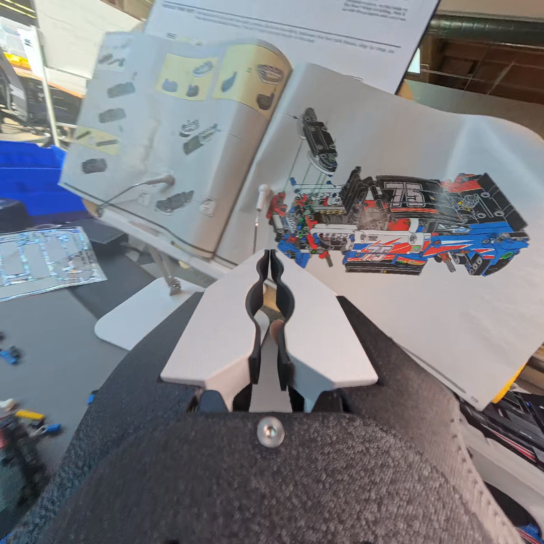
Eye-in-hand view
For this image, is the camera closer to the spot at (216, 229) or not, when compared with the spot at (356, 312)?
No.

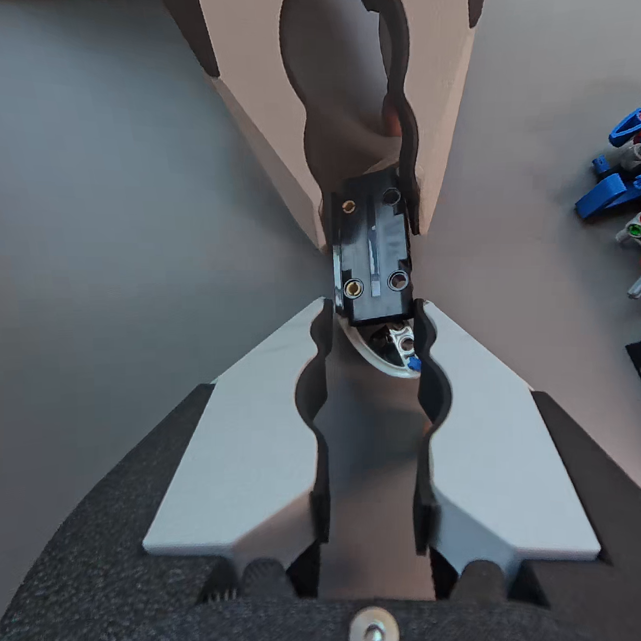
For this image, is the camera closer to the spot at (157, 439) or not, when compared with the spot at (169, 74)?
Yes.

